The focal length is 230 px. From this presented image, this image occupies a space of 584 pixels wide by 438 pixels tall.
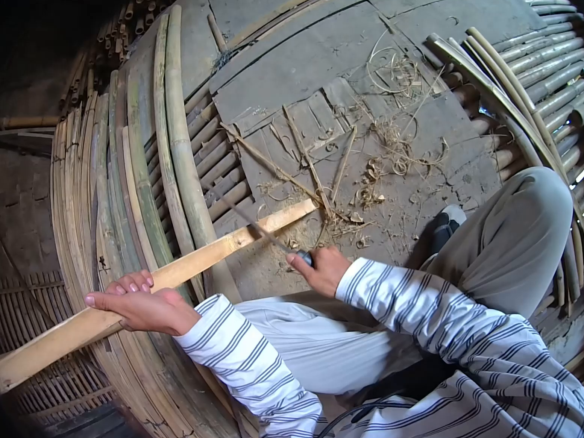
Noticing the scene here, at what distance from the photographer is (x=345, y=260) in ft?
1.26

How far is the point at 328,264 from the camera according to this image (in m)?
0.37

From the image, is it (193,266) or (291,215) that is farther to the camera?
(291,215)

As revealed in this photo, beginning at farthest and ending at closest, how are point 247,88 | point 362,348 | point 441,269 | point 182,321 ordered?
point 247,88 → point 441,269 → point 362,348 → point 182,321

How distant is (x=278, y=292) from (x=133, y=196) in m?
0.86

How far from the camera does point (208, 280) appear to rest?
71.6 cm

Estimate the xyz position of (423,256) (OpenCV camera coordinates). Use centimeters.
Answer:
(32.7, 9.5, 51.1)

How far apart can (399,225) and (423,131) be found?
0.27m

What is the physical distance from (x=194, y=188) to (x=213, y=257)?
49.1 centimetres

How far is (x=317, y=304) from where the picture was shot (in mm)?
456

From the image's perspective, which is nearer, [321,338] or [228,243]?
[321,338]

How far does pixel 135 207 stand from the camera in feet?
3.14

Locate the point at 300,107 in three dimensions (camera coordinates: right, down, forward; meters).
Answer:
(0.023, -0.350, 0.670)

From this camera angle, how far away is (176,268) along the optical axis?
31.4cm

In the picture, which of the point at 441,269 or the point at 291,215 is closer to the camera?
the point at 441,269

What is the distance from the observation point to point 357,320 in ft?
1.50

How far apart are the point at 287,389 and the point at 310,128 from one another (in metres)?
0.66

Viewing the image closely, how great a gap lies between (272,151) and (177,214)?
1.376ft

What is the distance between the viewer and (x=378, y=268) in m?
0.38

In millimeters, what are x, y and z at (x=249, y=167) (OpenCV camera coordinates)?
(-142, -172, 752)

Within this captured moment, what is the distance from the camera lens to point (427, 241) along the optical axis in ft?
1.67

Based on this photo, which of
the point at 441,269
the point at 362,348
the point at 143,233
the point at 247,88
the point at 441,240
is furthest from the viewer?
the point at 143,233

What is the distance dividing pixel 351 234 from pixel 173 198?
647mm
